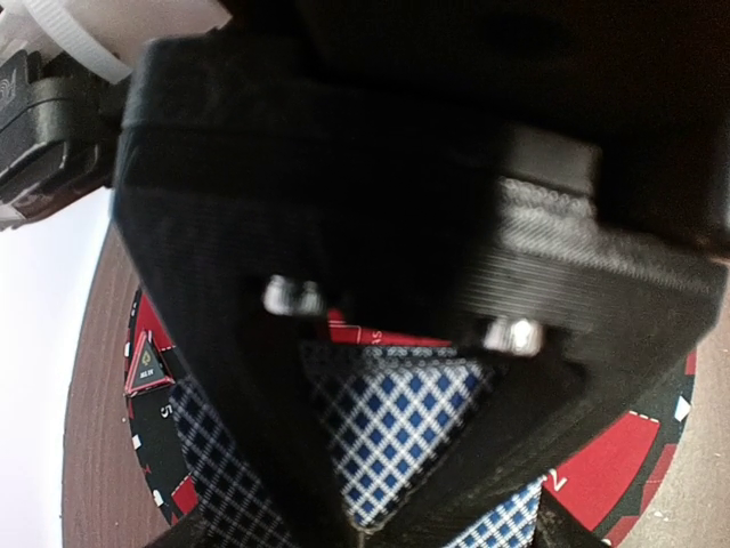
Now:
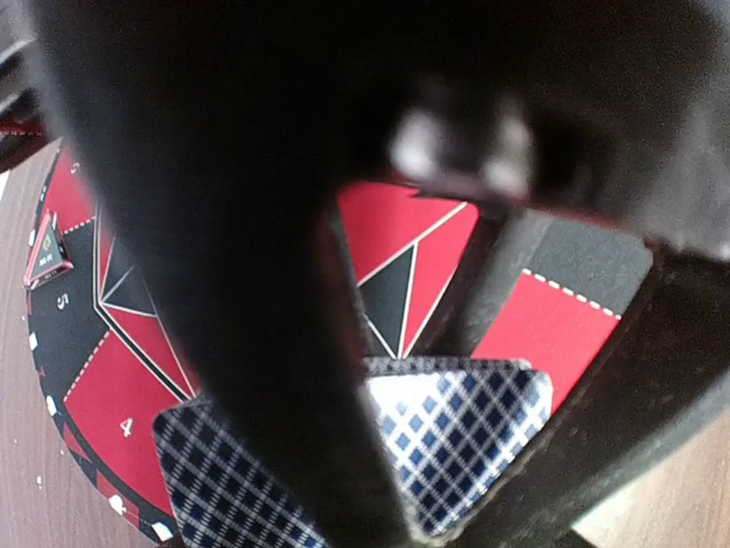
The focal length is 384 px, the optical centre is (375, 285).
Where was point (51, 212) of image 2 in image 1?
[146, 330]
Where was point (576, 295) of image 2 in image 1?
hidden
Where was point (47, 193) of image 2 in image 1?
[138, 310]
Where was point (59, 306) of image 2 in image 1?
[163, 415]
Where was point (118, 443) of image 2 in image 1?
hidden
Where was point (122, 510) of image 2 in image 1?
out of view
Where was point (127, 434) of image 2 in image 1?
hidden
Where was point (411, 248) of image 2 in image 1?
hidden
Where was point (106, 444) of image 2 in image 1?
hidden
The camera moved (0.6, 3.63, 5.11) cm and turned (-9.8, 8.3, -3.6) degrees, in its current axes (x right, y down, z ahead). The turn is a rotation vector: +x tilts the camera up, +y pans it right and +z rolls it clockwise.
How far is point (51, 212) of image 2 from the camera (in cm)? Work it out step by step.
Match in image 1: (146, 330)
Lens distortion: too large to triangulate
Estimated depth ≈ 24.3 cm
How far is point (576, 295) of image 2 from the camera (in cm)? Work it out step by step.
Match in image 1: hidden, so can't triangulate
Estimated depth ≈ 16.4 cm
